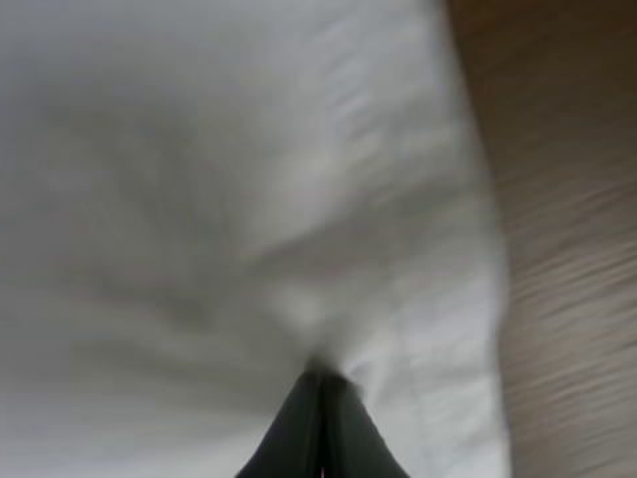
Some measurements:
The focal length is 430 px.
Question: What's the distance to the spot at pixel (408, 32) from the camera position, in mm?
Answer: 73mm

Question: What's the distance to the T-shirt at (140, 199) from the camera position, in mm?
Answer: 93mm

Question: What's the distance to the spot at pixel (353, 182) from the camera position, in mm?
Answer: 85mm

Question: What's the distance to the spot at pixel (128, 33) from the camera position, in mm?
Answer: 78mm

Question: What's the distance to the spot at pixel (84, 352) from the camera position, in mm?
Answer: 101mm

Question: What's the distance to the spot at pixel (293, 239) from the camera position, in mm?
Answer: 91mm

